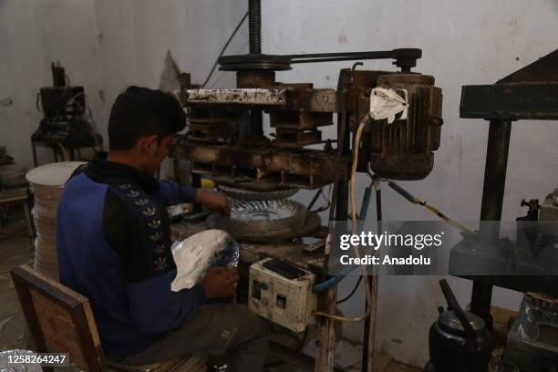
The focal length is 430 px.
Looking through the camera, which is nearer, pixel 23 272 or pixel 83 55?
pixel 23 272

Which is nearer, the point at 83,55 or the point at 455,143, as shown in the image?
the point at 455,143

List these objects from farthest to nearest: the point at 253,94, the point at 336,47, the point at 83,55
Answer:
the point at 83,55
the point at 336,47
the point at 253,94

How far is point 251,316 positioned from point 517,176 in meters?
1.24

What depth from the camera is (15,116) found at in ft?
12.4

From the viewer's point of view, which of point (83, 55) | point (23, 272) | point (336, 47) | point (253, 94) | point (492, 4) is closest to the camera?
point (23, 272)

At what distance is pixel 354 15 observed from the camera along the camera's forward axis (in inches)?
80.9

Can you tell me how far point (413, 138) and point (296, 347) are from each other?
56.9 inches

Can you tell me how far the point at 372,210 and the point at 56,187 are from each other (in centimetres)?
156

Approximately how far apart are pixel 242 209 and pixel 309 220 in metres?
0.28

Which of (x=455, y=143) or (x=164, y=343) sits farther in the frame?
(x=455, y=143)

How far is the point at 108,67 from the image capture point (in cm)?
386

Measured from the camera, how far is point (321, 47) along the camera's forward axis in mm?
2199

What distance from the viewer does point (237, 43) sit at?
2.61m

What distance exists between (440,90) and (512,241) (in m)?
0.48

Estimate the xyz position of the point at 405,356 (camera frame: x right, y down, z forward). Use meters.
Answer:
(0.66, 0.89, 2.25)

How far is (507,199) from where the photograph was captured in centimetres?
183

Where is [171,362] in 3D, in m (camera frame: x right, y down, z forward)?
(-0.34, 0.55, 1.35)

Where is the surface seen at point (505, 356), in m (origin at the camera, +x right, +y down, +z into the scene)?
(0.58, 0.44, 1.09)

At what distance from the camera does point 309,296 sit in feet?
4.31

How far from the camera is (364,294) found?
2332 millimetres

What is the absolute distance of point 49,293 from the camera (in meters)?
1.08

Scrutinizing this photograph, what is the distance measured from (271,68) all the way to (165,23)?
194 cm
